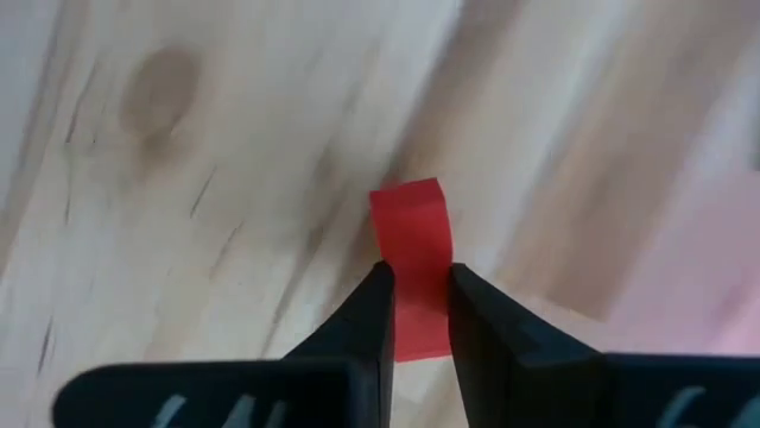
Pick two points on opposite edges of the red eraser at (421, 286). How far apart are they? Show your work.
Real size ≈ 4.8 cm
Edges: (404, 184), (433, 356)
Size in pixels = √((433 − 404)² + (356 − 184)²) = 174 px
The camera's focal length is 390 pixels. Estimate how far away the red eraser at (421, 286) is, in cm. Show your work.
Distance from the camera = focal length × real size / size in pixels = 390 × 4.8 / 174 = 10.8 cm
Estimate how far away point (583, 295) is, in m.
0.127
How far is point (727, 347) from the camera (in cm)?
13.6
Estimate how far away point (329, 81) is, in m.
0.109
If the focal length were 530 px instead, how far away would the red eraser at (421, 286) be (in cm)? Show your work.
Distance from the camera = focal length × real size / size in pixels = 530 × 4.8 / 174 = 14.6 cm
